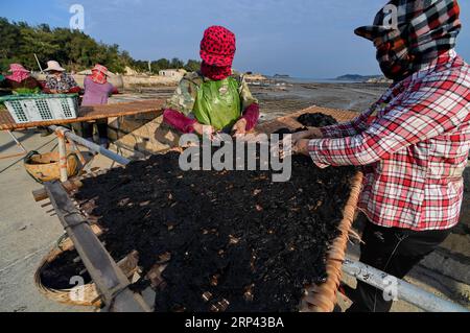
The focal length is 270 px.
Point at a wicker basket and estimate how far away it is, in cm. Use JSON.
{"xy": [67, 293], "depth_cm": 145.0}
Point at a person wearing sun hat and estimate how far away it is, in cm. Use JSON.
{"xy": [213, 92], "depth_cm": 177.4}
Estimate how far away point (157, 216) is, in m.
1.069
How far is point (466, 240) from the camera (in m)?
2.120
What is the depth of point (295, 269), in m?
0.861
